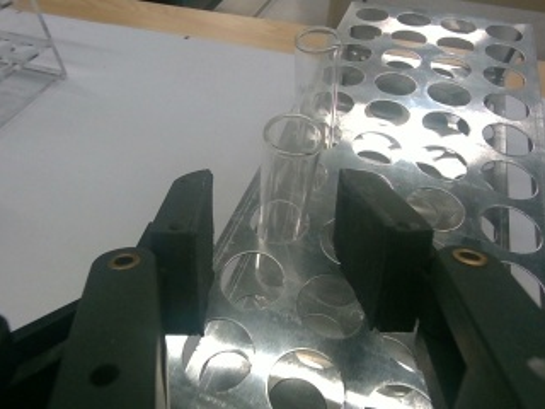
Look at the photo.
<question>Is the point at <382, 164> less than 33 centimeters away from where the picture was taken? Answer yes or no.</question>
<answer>yes</answer>
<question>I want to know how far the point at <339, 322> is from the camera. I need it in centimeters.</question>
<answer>approximately 10.1 centimeters</answer>
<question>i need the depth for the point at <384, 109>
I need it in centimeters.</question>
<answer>approximately 16.4 centimeters</answer>
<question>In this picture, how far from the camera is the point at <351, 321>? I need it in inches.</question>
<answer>approximately 3.9 inches</answer>
